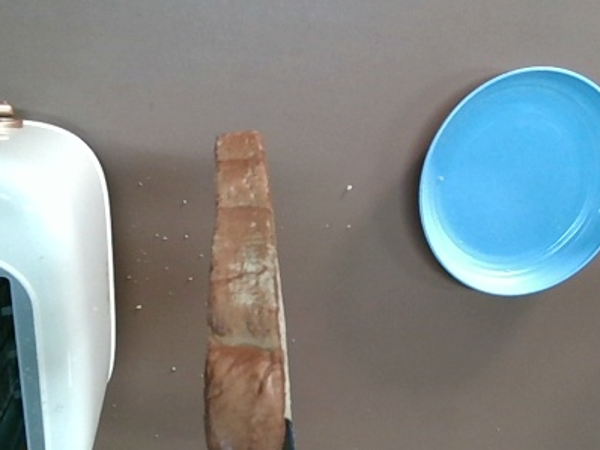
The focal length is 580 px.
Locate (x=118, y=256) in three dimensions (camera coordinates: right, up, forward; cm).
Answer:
(-14.5, -2.5, 46.0)

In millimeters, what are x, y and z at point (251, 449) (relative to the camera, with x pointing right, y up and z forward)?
(-10, -47, 122)

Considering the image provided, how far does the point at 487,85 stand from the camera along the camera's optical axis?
1.529ft

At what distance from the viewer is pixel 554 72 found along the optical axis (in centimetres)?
48.0

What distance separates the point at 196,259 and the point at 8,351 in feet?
0.58

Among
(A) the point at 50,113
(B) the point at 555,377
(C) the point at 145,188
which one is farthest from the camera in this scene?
(B) the point at 555,377

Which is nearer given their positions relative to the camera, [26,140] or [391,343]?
[26,140]

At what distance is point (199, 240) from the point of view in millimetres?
471

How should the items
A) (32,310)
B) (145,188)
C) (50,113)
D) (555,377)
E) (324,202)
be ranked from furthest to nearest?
(555,377) > (324,202) > (145,188) > (50,113) > (32,310)

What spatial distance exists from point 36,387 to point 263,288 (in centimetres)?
21.8

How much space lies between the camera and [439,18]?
468mm

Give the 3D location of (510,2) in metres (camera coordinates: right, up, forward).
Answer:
(0.172, 0.182, 0.478)

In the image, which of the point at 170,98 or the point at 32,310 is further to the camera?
the point at 170,98

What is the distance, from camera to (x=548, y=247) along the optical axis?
1.760 feet

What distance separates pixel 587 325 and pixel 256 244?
530mm

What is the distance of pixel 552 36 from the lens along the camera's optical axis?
494 millimetres

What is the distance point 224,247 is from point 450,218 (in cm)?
38.4

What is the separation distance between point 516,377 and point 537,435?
3.18 inches

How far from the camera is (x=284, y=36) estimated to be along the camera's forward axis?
1.461 ft

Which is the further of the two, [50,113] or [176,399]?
[176,399]

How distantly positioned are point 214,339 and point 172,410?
407 millimetres

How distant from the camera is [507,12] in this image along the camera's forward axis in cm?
47.9

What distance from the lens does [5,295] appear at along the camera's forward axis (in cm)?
30.9
